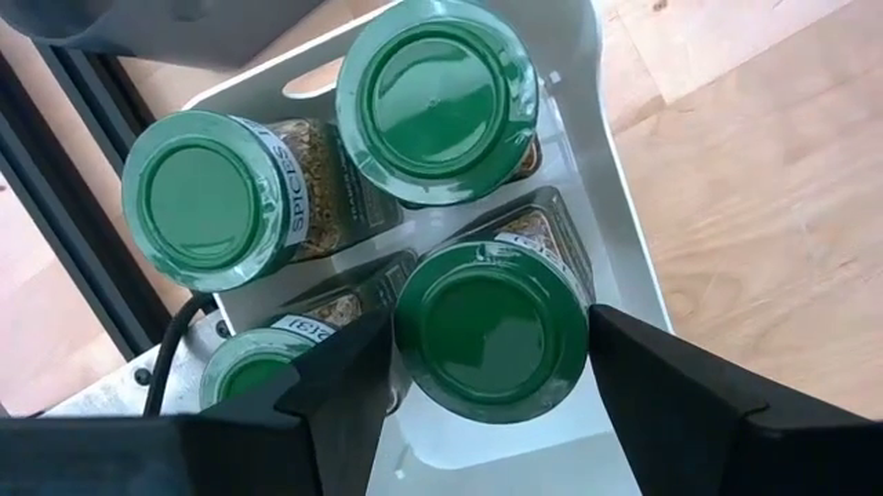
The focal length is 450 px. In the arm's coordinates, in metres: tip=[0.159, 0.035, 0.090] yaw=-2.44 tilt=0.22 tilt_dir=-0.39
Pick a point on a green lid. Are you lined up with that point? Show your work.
Green lid: pixel (436, 81)
Spot straight below the gripper: (486, 330)
Offset right in the picture ~ -0.010 m
Offset up in the picture ~ 0.057 m
Picture right, in the arm's axes = (cos(yaw), sin(yaw)) = (cos(-2.44), sin(-2.44)) = (-0.764, -0.645)
Picture up, in the arm's axes = (-sin(yaw), cos(yaw)) = (0.645, -0.764)
Move = offset right * picture right + offset up * picture up = -0.010 * (-0.764, -0.645) + 0.057 * (0.645, -0.764) = (0.044, -0.037) m
Target = tip + move = (0.159, 0.035) + (0.044, -0.037) = (0.203, -0.002) m
Distance to move = sqrt(0.044**2 + (-0.037)**2) = 0.057 m
Lined up (within 0.02 m)? 0.057 >= 0.02, so no
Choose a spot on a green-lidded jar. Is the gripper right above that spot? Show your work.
Green-lidded jar: pixel (250, 199)
Spot straight below the gripper: (486, 330)
Offset right in the picture ~ -0.055 m
Offset up in the picture ~ 0.033 m
Picture right, in the arm's axes = (cos(yaw), sin(yaw)) = (cos(-2.44), sin(-2.44)) = (-0.764, -0.645)
Picture up, in the arm's axes = (-sin(yaw), cos(yaw)) = (0.645, -0.764)
Move = offset right * picture right + offset up * picture up = -0.055 * (-0.764, -0.645) + 0.033 * (0.645, -0.764) = (0.063, 0.010) m
Target = tip + move = (0.159, 0.035) + (0.063, 0.010) = (0.222, 0.045) m
Distance to move = sqrt(0.063**2 + 0.010**2) = 0.064 m
Lined up (within 0.02 m)? 0.064 >= 0.02, so no
